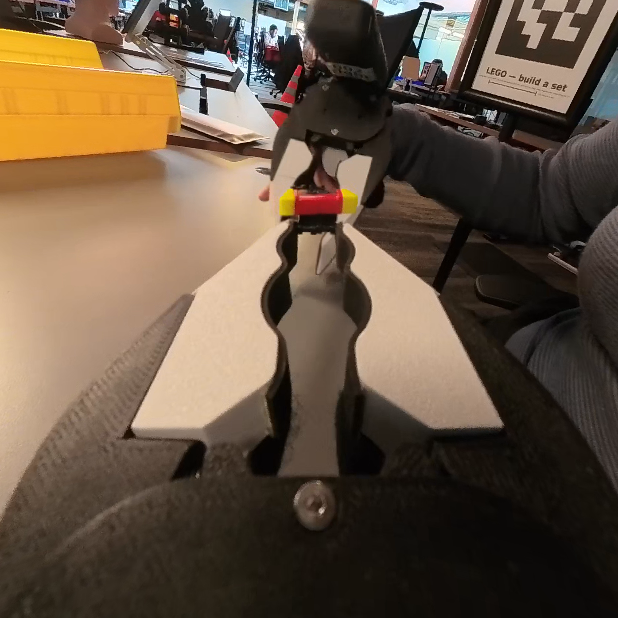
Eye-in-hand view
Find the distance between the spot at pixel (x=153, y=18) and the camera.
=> That's 194.9 centimetres.
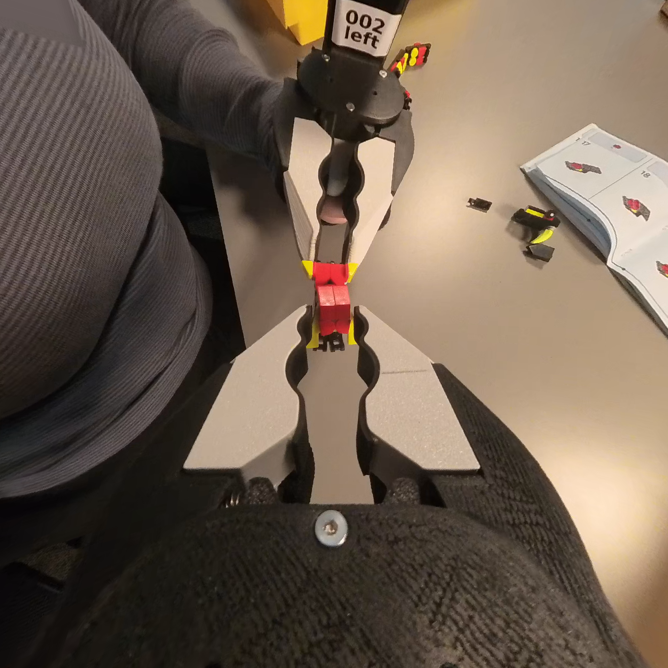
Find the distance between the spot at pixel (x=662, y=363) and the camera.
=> That's 26.0 centimetres.
